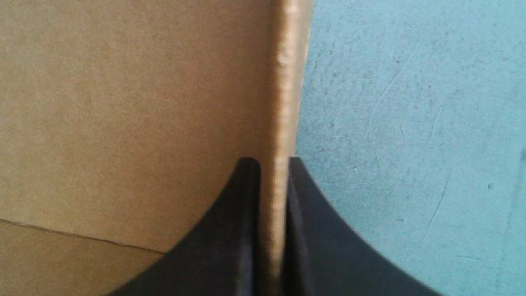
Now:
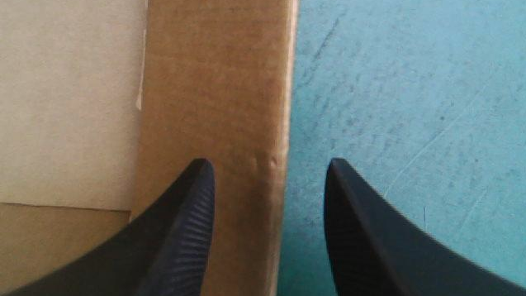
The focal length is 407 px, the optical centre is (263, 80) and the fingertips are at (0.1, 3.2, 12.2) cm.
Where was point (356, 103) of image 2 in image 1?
[336, 62]
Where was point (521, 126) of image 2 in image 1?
[455, 58]
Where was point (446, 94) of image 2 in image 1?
[396, 46]
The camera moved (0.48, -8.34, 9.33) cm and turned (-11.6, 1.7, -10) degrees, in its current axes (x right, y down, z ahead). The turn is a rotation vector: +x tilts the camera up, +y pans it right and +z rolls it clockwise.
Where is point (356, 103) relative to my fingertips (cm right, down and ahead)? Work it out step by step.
Match in image 1: (336, 62)
Lens distortion: small
Corrected for the turn = (336, 62) rotated by (11.6, -1.7, 10) degrees = (335, -9)
Disparity in y = -9 - 103 = -112 px
Pixels from centre = -9 - 80 = -89 px
Depth = (focal length * move down - pixels from centre * move ahead) / disparity = (407 * (-8.34) - (-89) * 9.33) / (-112) = (-3394.38 - (-830.37)) / (-112) = -2564.01 / (-112) = 22.9 cm
Right of the camera = (x - centre x) * depth / focal length = (356 - 263) * 22.9 / 407 = 5.2 cm
Down from the camera = (y - centre y) * depth / focal length = (103 - 80) * 22.9 / 407 = 1.3 cm
From the fingertips = (right, down, depth) - fingertips = (5.2, 1.3, 22.9) - (0.1, 3.2, 12.2) = (5.1, -1.9, 10.7) cm
Between the fingers? no
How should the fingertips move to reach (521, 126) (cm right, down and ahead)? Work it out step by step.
Match in image 1: (455, 58)
Lens distortion: small
Corrected for the turn = (455, 58) rotated by (11.6, -1.7, 10) degrees = (453, 8)
Disparity in y = 8 - 126 = -118 px
Pixels from centre = 8 - 80 = -72 px
Depth = (focal length * move down - pixels from centre * move ahead) / disparity = (407 * (-8.34) - (-72) * 9.33) / (-118) = (-3394.38 - (-671.76)) / (-118) = -2722.62 / (-118) = 23.1 cm
Right of the camera ≈ 14.5 cm
Down from the camera ≈ 2.5 cm
From the fingertips = (right, down, depth) - fingertips = (14.5, 2.5, 23.1) - (0.1, 3.2, 12.2) = (14.4, -0.7, 10.9) cm
Between the fingers? no
